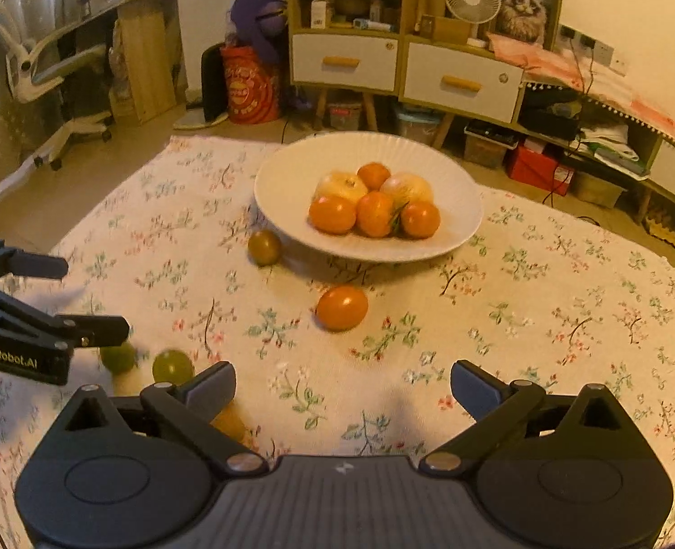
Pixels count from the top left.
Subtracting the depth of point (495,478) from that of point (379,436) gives 135 mm.
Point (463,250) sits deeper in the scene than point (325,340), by 59 mm.
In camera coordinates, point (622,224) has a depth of 893 mm.
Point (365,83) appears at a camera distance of 981 mm.
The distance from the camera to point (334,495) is 47 mm.
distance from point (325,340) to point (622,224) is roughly 1263 mm
